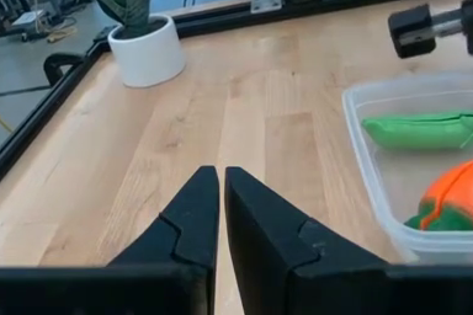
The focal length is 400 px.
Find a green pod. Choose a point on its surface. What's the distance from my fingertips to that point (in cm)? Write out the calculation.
Where the fingertips would meet: at (223, 188), depth ≈ 11.0 cm
Green pod: at (439, 131), depth ≈ 31.1 cm
Forward = object depth - fingertip depth = 31.1 - 11.0 = 20.1 cm
Right of the fingertips ≈ 18.8 cm
Down from the fingertips ≈ -0.9 cm
Total distance = √(forward² + right² + down²) = √(20.1² + 18.8² + (-0.9)²) = 27.5 cm
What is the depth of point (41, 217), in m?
0.380
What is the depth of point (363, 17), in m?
0.574
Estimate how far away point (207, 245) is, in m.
0.065
